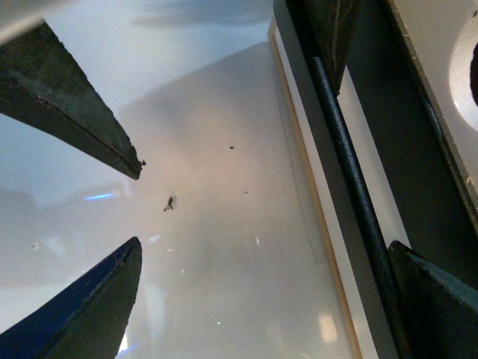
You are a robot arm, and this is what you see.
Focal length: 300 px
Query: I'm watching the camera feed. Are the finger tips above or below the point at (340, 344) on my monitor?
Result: above
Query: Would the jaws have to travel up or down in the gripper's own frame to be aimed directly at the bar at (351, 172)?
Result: up
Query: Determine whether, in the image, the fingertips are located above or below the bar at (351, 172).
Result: below
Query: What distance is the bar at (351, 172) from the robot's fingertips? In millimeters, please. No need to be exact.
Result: approx. 38 mm
